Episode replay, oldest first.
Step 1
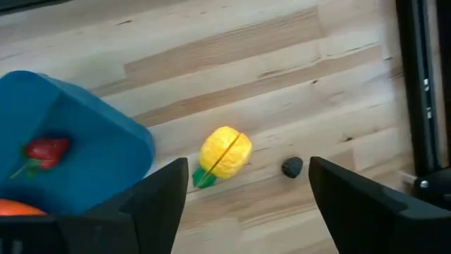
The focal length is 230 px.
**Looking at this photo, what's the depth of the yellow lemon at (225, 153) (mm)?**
roughly 226 millimetres

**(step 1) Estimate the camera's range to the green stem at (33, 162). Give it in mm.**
roughly 211 millimetres

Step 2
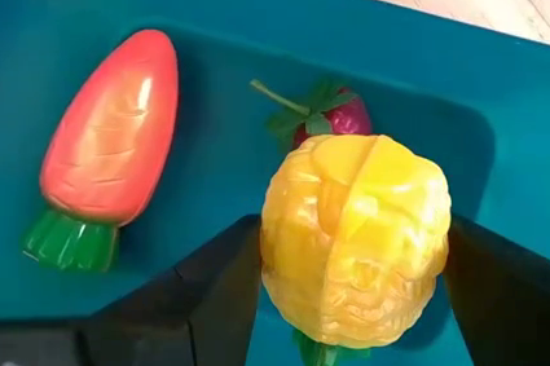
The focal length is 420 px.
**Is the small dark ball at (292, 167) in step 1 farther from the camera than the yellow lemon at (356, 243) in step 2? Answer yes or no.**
yes

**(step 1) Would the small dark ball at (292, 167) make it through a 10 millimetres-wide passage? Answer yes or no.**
no

